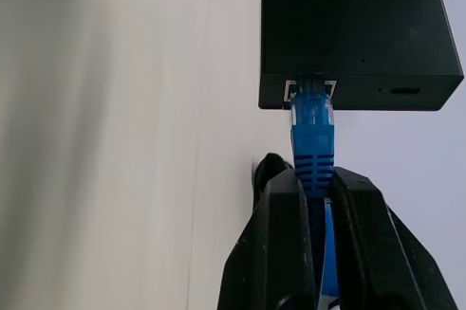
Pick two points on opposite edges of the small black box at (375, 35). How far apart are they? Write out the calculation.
Real size ≈ 5.6 cm
Endpoints: (261, 34), (451, 37)
Size in pixels = sqrt((451 - 261)^2 + (37 - 34)^2) = 190 px
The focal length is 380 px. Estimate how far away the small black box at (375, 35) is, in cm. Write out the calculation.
Distance = focal length * real size / size in pixels = 380 * 5.6 / 190 = 11.2 cm
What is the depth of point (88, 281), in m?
0.20
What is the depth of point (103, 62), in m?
0.24
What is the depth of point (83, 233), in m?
0.20
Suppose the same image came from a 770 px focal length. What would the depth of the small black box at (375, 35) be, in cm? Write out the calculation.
Distance = focal length * real size / size in pixels = 770 * 5.6 / 190 = 22.7 cm
